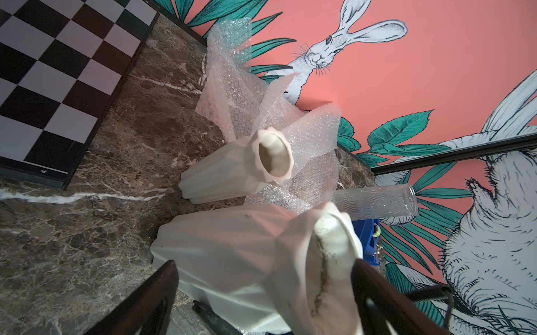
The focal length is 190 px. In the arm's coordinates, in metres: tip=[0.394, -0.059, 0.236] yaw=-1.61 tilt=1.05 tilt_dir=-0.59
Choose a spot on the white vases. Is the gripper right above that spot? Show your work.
White vases: pixel (229, 170)
Spot straight below the gripper: (199, 258)
Gap right in the picture: about 0.023 m
Gap up in the picture: about 0.073 m
Picture right, in the arm's axes = (cos(yaw), sin(yaw)) = (cos(-1.61), sin(-1.61)) = (-0.039, -0.999)
Picture up, in the arm's axes = (-sin(yaw), cos(yaw)) = (0.999, -0.039)
Move = gap right * picture right + gap up * picture up = 0.023 * (-0.039, -0.999) + 0.073 * (0.999, -0.039) = (0.072, -0.026) m
Target = tip + move = (0.394, -0.059) + (0.072, -0.026) = (0.466, -0.085) m
Length of the move = sqrt(0.072^2 + (-0.026)^2) = 0.077 m
Lined up (within 0.02 m)? 0.077 >= 0.02, so no
